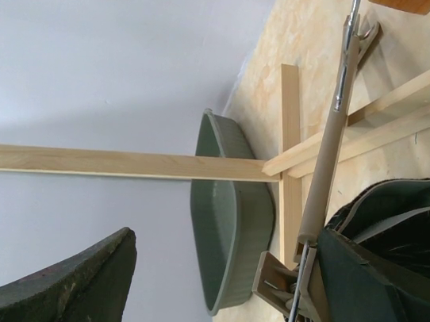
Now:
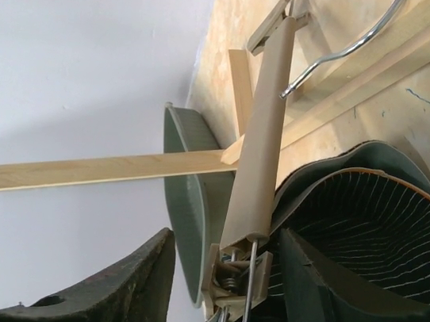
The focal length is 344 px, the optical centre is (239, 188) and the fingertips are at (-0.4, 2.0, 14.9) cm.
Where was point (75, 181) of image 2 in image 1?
[121, 172]
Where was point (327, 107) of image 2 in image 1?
[387, 130]
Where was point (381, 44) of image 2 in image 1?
out of view
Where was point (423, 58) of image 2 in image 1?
out of view
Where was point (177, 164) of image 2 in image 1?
[219, 169]
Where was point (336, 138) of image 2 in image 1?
[391, 162]
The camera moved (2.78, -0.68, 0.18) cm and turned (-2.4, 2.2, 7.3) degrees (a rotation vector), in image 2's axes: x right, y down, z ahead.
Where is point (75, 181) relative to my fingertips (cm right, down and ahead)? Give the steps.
Same point in image 1: (121, 172)
Lens distortion: small
With the camera's turn undone = (121, 172) rotated by (2.4, -2.2, -7.3) degrees = (104, 173)
Disparity in x = 104 − 75 = 29 px
Pixels from centre = 104 − 239 = -135 px
Depth = (focal length × move right − pixels from centre × move ahead) / disparity = (344 × 2.78 − (-135) × 0.18) / 29 = (956.32 − (-24.3)) / 29 = 980.62 / 29 = 33.8 cm
Right of the camera = (x − centre x) × depth / focal length = (75 − 239) × 33.8 / 344 = -16.1 cm
Down from the camera = (y − centre y) × depth / focal length = (181 − 188) × 33.8 / 344 = -0.7 cm
From the fingertips = (right, down, depth) − fingertips = (-16.1, -0.7, 33.8) − (-0.4, 2.0, 14.9) = (-15.7, -2.7, 18.9) cm
Would closing now pinch that exact spot? no
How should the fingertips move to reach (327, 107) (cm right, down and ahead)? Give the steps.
Same point in image 1: (387, 130)
Lens distortion: small
With the camera's turn undone = (387, 130) rotated by (2.4, -2.2, -7.3) degrees = (364, 99)
Disparity in x = 364 − 327 = 37 px
Pixels from centre = 364 − 239 = 125 px
Depth = (focal length × move right − pixels from centre × move ahead) / disparity = (344 × 2.78 − 125 × 0.18) / 37 = (956.32 − 22.5) / 37 = 933.82 / 37 = 25.2 cm
Right of the camera = (x − centre x) × depth / focal length = (327 − 239) × 25.2 / 344 = 6.4 cm
Down from the camera = (y − centre y) × depth / focal length = (107 − 188) × 25.2 / 344 = -5.9 cm
From the fingertips = (right, down, depth) − fingertips = (6.4, -5.9, 25.2) − (-0.4, 2.0, 14.9) = (6.8, -7.9, 10.3) cm
Would closing now pinch that exact spot? no
